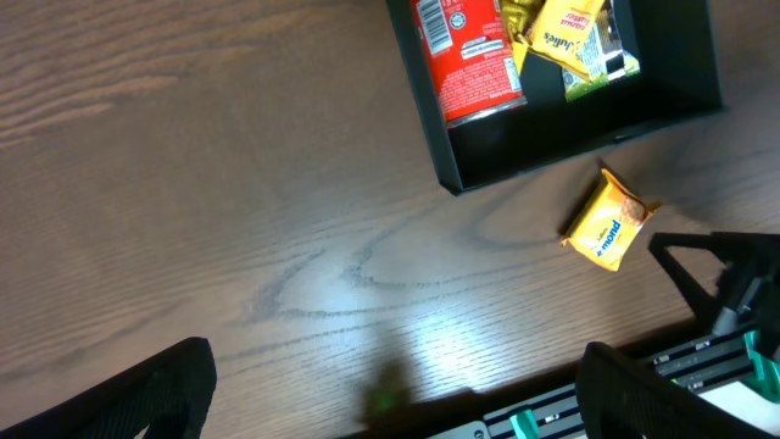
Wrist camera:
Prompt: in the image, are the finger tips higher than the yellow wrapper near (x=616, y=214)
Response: No

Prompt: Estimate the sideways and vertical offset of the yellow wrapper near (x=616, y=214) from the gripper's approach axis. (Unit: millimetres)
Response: Right: 192 millimetres, then down: 73 millimetres

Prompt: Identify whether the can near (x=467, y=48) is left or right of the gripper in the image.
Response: Right

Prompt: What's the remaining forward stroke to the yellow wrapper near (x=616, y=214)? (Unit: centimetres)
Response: Roughly 23.7 centimetres

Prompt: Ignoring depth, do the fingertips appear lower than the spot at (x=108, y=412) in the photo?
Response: No

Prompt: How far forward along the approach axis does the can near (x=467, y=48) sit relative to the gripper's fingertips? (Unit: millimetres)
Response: Roughly 223 millimetres

